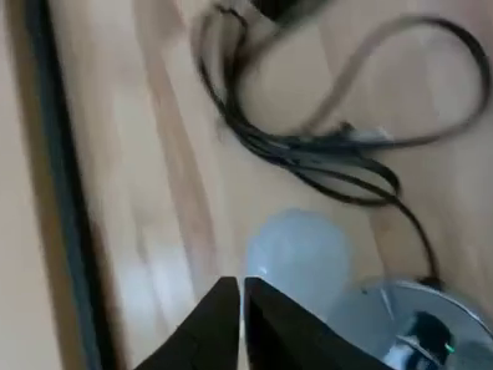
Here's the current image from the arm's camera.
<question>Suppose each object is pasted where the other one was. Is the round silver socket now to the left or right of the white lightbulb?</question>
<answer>left</answer>
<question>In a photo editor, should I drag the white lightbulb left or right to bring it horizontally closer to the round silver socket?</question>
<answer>right</answer>
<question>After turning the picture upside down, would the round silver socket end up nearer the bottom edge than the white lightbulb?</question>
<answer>no</answer>
